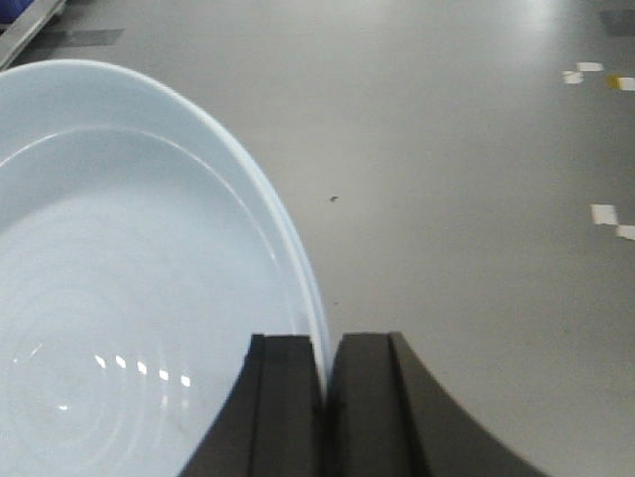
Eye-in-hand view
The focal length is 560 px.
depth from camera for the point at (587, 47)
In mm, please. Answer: The depth is 1849 millimetres.
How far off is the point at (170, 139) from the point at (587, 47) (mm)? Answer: approx 2033 millimetres
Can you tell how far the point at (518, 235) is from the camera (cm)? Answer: Looks like 139.6 centimetres.
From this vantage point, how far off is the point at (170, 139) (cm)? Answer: Estimated at 15.0 centimetres.
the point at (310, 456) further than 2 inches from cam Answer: yes
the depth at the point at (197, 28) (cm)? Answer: The depth is 231.9 centimetres.
